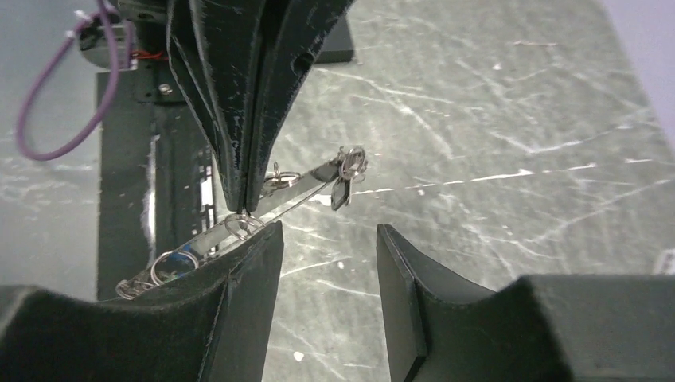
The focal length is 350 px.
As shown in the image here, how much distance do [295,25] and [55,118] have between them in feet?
1.40

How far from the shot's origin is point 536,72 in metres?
0.55

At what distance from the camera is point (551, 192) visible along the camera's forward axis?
0.49 meters

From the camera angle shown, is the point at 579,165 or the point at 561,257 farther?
the point at 579,165

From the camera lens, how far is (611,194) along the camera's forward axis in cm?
50.4

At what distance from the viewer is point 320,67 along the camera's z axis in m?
0.48

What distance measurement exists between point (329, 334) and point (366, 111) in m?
0.29

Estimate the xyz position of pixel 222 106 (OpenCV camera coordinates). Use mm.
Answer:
(-44, -30, 125)

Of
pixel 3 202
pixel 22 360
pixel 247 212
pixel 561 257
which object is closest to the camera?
pixel 22 360

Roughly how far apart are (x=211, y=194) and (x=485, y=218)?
347 millimetres

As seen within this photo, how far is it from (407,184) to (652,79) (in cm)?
48.8

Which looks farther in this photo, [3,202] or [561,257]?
[561,257]

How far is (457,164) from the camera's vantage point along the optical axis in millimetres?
473

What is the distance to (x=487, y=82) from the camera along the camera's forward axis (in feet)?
1.73

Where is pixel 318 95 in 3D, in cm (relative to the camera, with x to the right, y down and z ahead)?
(-3.4, -12.8, 46.9)

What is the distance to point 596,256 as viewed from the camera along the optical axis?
468mm

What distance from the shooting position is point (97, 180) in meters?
0.38

